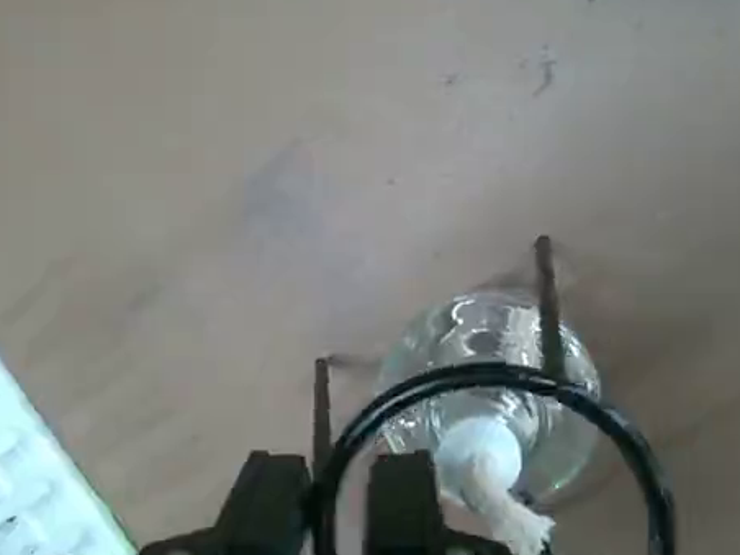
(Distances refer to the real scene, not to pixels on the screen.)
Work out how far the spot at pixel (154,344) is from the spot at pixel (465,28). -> ~19.4 cm
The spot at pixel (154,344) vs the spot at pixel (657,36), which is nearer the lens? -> the spot at pixel (657,36)
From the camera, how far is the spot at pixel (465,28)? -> ~24.9 cm
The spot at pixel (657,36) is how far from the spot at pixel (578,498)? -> ~18.5 cm
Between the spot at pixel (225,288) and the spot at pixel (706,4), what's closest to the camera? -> the spot at pixel (706,4)
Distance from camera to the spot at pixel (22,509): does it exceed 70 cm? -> no
